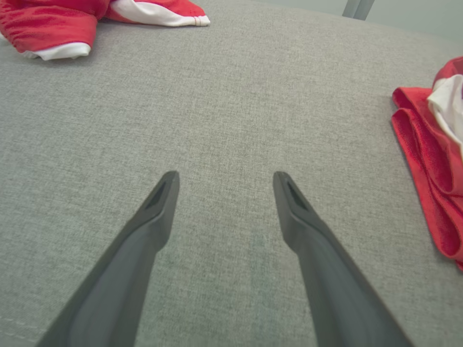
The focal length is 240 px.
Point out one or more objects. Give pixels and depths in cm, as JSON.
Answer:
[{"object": "garment", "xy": [436, 193], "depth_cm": 14.2}]

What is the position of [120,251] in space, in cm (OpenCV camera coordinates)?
(-3.2, 2.3, 6.7)

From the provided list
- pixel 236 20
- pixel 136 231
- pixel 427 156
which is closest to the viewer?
pixel 136 231

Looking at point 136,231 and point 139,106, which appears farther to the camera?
point 139,106

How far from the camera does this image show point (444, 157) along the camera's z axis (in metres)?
0.147

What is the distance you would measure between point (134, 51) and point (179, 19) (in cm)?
6.8

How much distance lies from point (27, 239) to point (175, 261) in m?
0.077

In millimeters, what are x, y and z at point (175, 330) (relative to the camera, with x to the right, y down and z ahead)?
(-24, 69, 103)

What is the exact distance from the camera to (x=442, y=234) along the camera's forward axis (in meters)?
0.135

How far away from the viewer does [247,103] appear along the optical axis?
17.9 centimetres

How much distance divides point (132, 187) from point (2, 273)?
0.072 m

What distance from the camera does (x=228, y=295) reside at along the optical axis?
4.43 inches

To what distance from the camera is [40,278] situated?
105 millimetres

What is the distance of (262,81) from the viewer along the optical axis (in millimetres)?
197

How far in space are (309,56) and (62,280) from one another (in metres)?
0.260

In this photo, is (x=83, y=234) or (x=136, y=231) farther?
(x=83, y=234)

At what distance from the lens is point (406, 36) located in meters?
0.299

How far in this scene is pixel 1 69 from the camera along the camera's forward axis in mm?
177
